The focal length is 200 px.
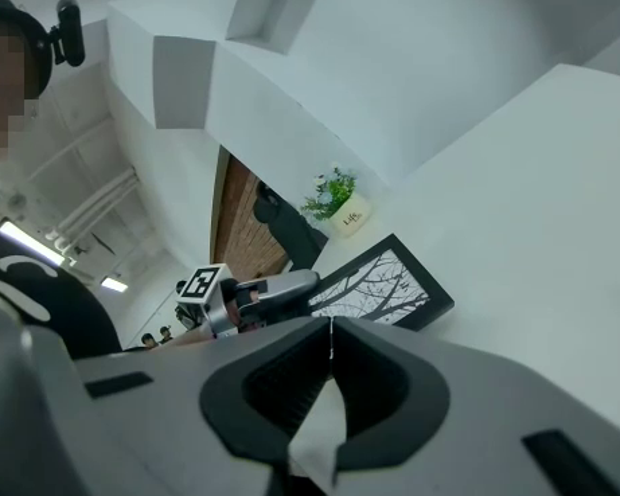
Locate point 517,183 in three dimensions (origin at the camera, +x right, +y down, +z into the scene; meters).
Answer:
(0.233, -0.067, 0.153)

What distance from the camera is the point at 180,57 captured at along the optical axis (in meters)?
0.432

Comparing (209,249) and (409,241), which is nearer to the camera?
(409,241)

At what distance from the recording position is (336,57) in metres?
0.462

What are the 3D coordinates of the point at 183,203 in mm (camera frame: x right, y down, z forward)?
(-1202, -388, 1770)

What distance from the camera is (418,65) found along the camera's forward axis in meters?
0.372

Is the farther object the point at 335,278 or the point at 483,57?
the point at 483,57

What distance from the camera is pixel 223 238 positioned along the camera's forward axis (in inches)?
87.25

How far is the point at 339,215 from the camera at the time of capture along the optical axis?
1.718 feet

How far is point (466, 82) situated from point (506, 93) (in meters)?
0.118

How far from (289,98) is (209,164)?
31.81 inches

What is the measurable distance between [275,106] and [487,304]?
65.5cm

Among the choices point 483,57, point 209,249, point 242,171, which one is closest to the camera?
point 483,57

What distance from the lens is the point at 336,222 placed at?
0.536 m

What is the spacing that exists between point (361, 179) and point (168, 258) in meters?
5.714

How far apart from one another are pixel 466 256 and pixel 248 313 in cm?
25.9

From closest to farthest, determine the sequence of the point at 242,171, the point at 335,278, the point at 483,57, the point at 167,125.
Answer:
the point at 335,278 → the point at 483,57 → the point at 167,125 → the point at 242,171

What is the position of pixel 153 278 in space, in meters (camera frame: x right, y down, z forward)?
(-3.976, 0.867, 4.669)

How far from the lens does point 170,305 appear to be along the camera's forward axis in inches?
187.28

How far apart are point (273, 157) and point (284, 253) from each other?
3.714 feet

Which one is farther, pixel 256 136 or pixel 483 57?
pixel 256 136

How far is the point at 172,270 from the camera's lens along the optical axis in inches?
189.93

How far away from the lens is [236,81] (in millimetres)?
506
